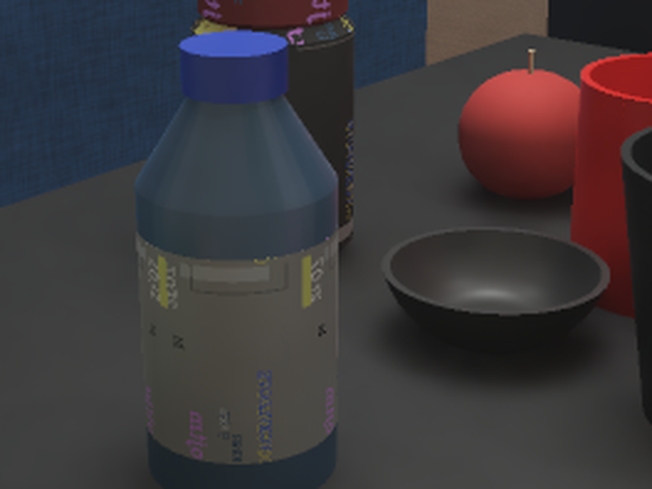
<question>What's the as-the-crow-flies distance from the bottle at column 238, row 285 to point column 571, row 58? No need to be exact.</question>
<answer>I'd say 55 cm.</answer>
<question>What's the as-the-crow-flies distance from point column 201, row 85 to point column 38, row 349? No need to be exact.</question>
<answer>I'd say 17 cm.</answer>
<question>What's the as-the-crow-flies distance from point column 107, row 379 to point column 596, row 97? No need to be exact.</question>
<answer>I'd say 20 cm.</answer>
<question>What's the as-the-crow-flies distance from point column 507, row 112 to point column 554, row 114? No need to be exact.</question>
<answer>I'd say 2 cm.</answer>
